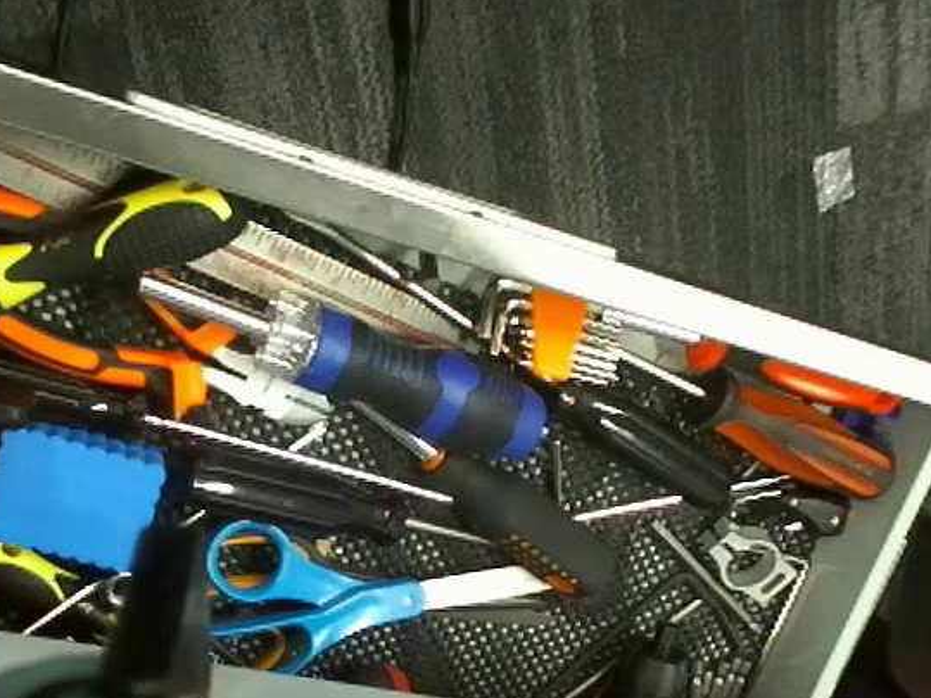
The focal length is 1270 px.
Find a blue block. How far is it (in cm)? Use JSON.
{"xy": [69, 493], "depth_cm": 43.8}
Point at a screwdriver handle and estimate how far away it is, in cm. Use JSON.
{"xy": [455, 403], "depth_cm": 47.8}
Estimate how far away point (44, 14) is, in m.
1.032
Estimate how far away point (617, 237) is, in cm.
126.3
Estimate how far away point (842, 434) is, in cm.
57.7
